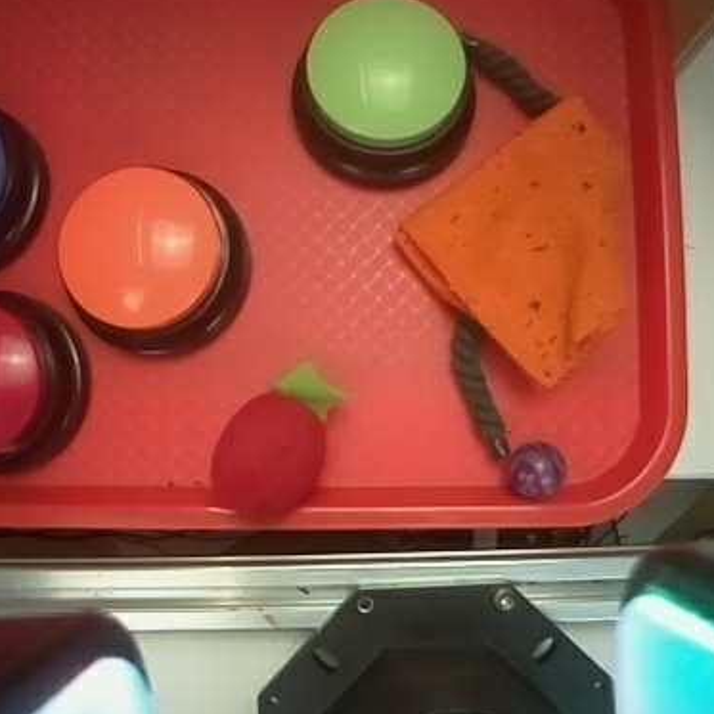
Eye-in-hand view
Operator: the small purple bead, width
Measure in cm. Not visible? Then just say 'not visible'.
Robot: 2.6
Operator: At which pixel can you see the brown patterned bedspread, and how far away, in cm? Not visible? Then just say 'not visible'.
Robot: not visible
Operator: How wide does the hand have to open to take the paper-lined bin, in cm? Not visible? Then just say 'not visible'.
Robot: not visible
